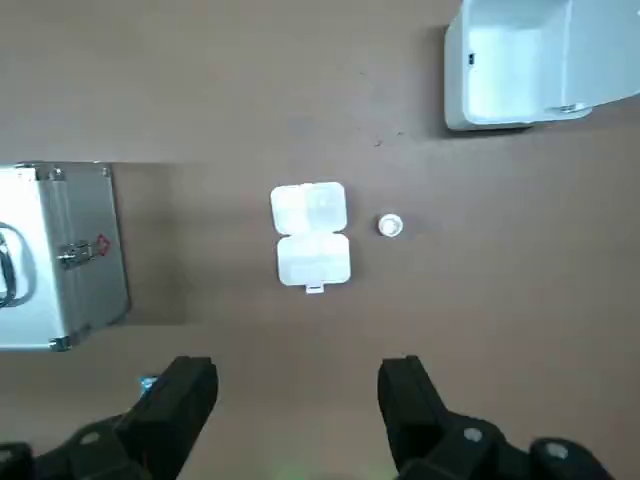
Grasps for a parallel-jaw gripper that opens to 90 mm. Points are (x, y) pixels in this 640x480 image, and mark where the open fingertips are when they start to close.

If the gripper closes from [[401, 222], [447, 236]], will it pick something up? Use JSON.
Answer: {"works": false, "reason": "finger_hits_object"}

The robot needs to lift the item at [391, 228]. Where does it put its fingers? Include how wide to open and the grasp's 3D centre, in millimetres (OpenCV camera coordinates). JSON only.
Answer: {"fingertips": [[373, 232], [404, 213]], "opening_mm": 54, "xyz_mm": [100, -32, 588]}

